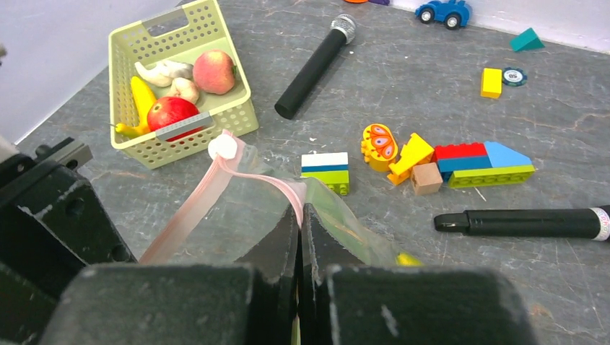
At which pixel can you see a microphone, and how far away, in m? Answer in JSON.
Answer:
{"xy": [530, 222], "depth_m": 0.355}

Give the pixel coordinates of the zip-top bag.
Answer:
(255, 194)

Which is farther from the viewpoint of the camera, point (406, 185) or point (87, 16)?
point (87, 16)

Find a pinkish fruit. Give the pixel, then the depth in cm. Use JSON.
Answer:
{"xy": [214, 71], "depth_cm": 51.4}

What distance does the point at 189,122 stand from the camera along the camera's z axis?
1.408 feet

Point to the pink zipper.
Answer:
[188, 216]

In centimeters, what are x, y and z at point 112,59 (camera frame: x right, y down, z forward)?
(-33.2, -19.5, 53.2)

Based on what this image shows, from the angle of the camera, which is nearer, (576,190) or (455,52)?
(576,190)

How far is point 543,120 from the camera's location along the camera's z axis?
1.480 ft

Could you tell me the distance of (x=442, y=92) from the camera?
502mm

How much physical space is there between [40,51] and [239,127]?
1.551 feet

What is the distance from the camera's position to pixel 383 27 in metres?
0.60

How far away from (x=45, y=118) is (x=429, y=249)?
2.607 feet

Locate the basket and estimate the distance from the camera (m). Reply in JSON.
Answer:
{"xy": [242, 118], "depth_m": 0.473}

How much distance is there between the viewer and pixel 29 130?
0.59 metres

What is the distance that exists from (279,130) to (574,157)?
417mm

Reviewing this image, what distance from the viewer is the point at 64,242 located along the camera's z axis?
0.382ft

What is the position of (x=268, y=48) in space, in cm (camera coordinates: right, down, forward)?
(-7.3, -24.4, 61.3)

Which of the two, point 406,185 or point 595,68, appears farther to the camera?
point 595,68

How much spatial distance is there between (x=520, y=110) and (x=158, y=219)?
22.19 inches

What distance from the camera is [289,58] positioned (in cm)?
59.1

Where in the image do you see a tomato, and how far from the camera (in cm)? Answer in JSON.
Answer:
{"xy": [167, 112], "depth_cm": 45.6}

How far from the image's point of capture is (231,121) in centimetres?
46.9
